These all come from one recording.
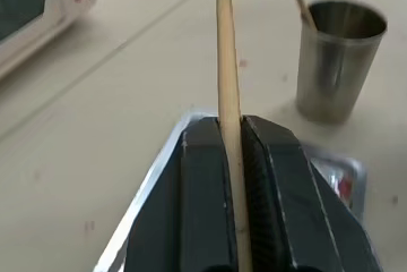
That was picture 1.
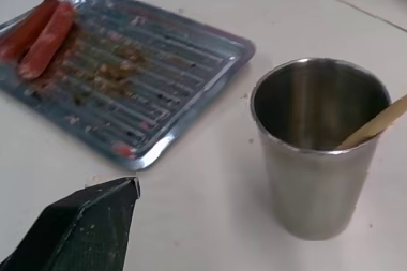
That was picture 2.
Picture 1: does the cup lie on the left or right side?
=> Right.
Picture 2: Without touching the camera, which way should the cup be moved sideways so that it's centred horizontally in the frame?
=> Left.
